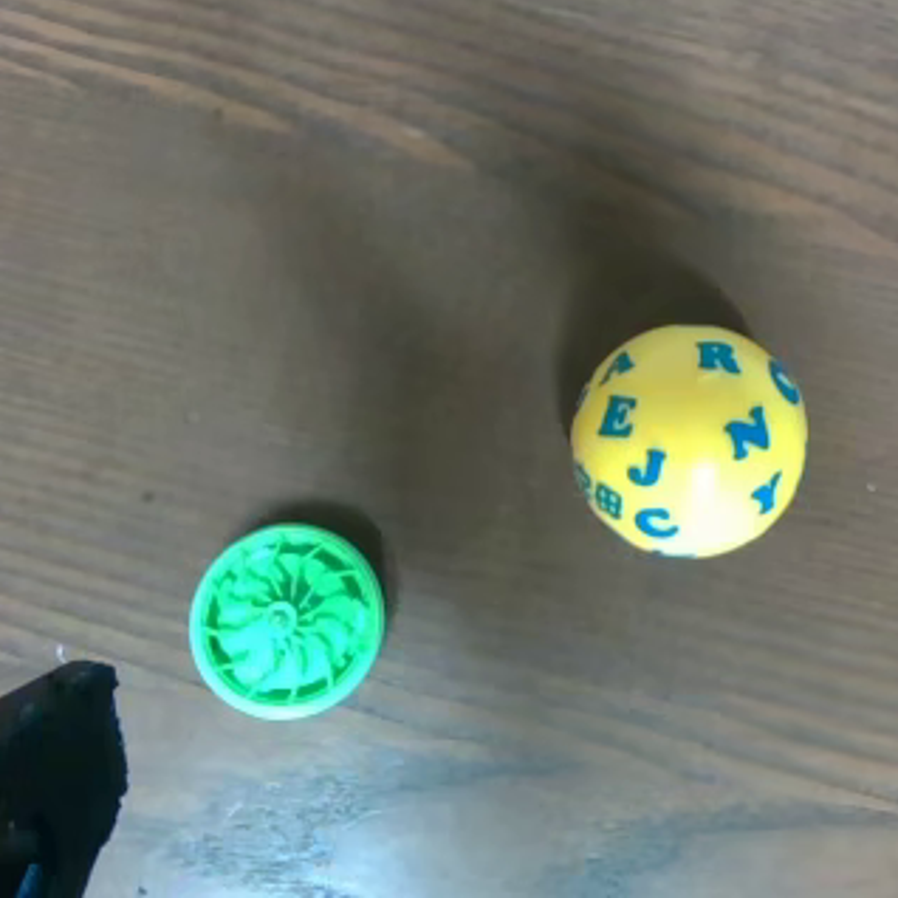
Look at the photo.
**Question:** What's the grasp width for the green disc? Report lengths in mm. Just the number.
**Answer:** 52

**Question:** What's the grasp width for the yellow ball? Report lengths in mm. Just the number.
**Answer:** 62

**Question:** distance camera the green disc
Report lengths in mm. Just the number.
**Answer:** 249

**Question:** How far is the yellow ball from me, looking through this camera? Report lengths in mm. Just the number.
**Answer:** 232

